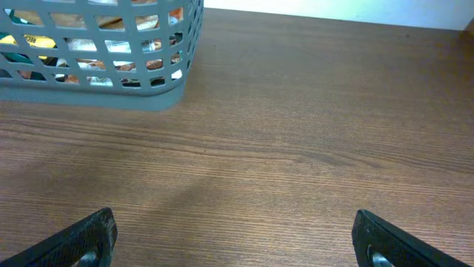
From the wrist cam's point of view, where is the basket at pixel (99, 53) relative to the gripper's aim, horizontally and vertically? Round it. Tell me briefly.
13 cm to the left and 4 cm up, roughly.
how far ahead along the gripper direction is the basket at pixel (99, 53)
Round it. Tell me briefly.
It's 17 cm.
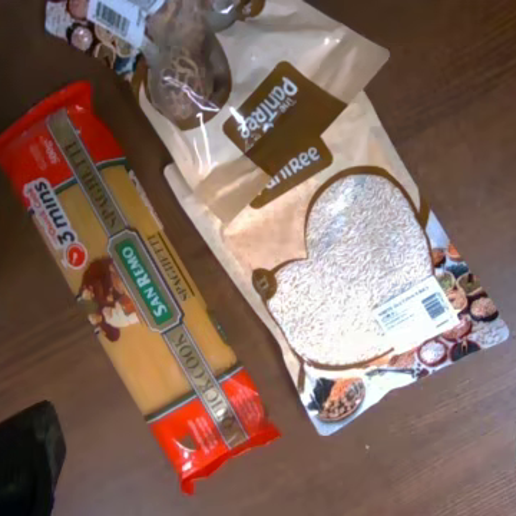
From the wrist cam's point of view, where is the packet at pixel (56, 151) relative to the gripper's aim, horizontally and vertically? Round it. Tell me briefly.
18 cm to the left and 0 cm up, roughly.
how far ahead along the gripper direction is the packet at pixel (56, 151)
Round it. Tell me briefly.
It's 27 cm.
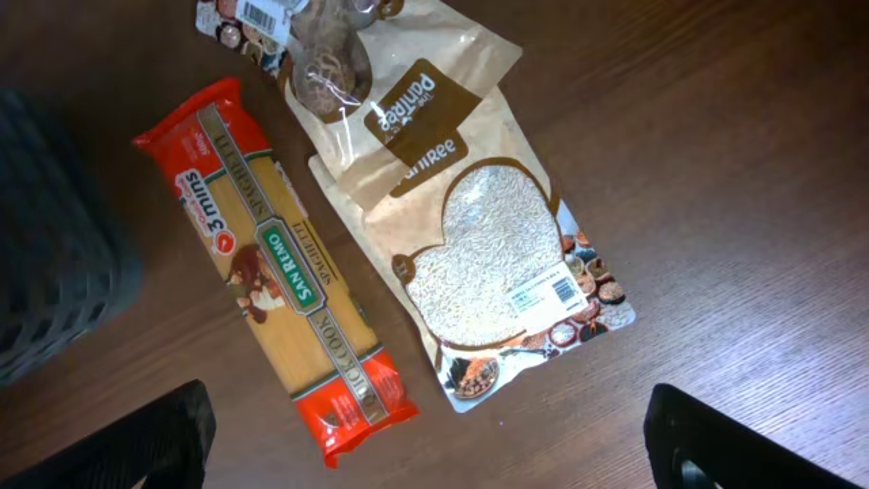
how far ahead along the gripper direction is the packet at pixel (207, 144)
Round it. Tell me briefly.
It's 27 cm.
